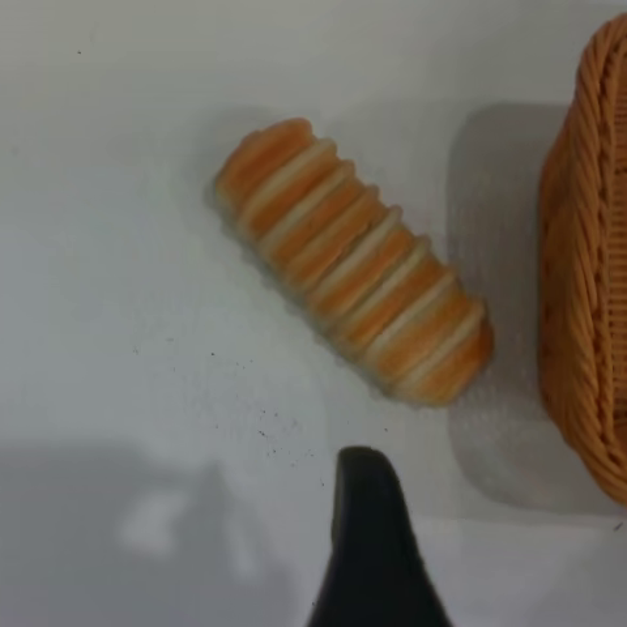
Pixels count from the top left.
### The bread narrower than 12 cm? Answer yes or no.
yes

### Someone wants to drag the bread to the basket located at [585, 355]. Do they drag it right or left in the picture?
right

